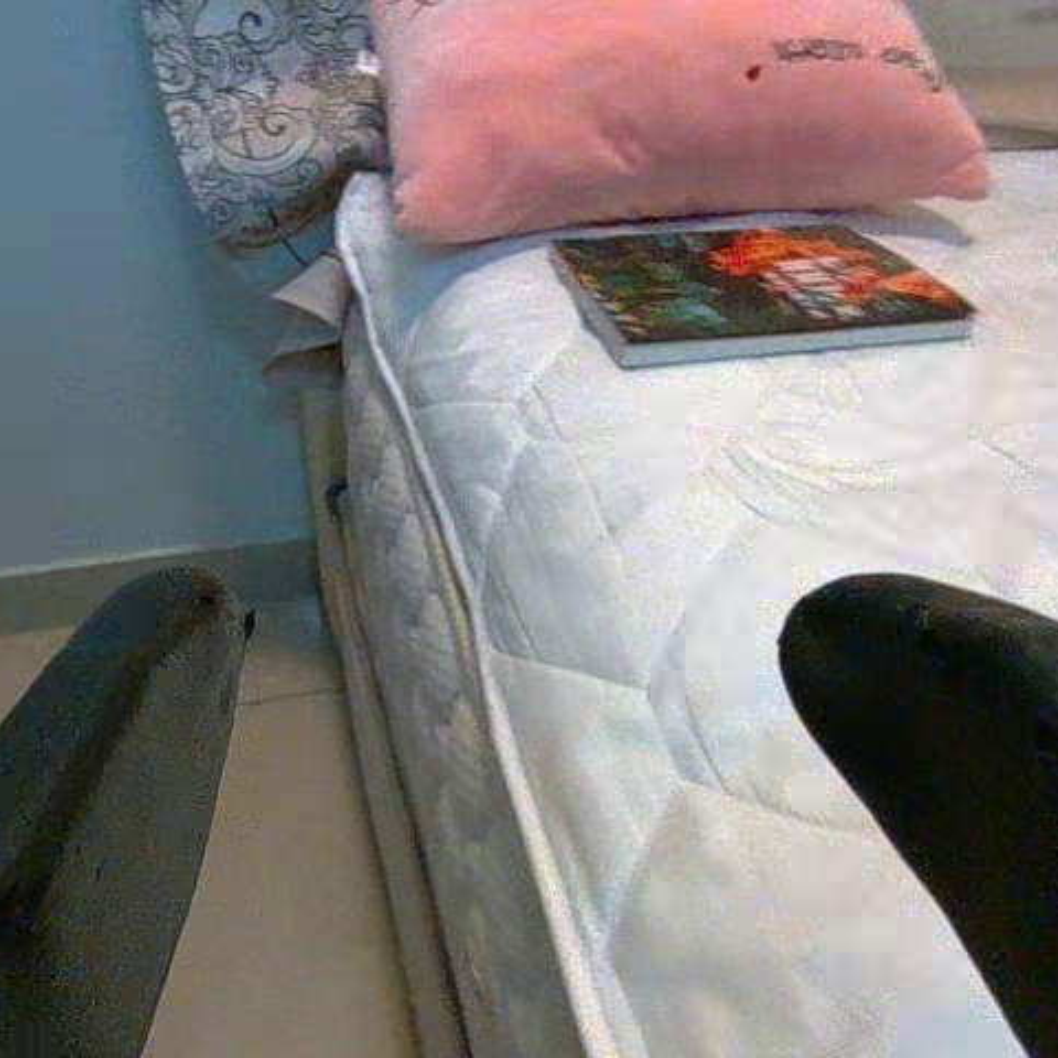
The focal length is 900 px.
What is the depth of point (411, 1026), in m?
0.742
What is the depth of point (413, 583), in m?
0.510
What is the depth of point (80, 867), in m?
0.062
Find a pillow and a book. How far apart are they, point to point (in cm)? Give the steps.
Pillow: pixel (651, 100), depth ≈ 54.6 cm
Book: pixel (759, 287), depth ≈ 50.4 cm
Gap in the image plane ≈ 13.6 cm
Depth gap = 54.6 − 50.4 = 4.2 cm
Distance = √(gap in the image plane² + depth gap²) = √(13.6² + 4.2²) = 14.2 cm
